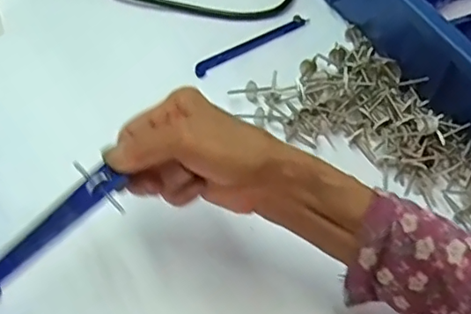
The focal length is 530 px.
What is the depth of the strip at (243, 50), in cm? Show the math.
Edge pixels: (195, 73), (303, 18)
Physical span ~ 11.3 cm
Span in pixels = sqrt((303 - 195)**2 + (73 - 18)**2) = 121 px
Distance from the camera = focal length * physical span / span in pixels = 530 * 11.3 / 121 = 49.5 cm
